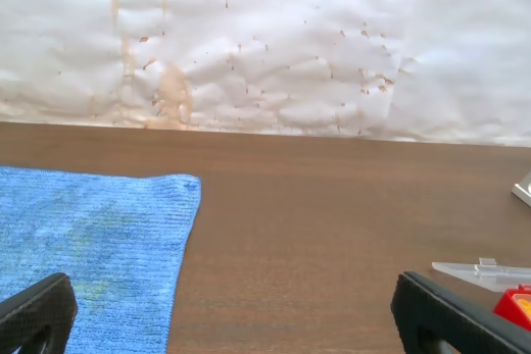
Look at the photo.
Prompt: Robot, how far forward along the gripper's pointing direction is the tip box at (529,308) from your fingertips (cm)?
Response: 11.1 cm

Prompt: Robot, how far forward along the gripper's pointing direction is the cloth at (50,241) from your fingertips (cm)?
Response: 19.9 cm

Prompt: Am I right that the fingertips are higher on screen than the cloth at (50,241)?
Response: No

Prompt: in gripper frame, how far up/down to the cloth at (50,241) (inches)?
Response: Down by 5.9 in

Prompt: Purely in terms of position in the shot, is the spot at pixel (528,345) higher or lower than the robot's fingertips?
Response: Lower

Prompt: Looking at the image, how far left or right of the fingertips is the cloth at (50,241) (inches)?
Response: Left by 7.9 in

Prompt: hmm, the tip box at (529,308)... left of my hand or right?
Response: Right

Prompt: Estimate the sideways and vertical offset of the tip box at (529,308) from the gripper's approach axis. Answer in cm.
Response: Right by 21.2 cm; down by 11.9 cm

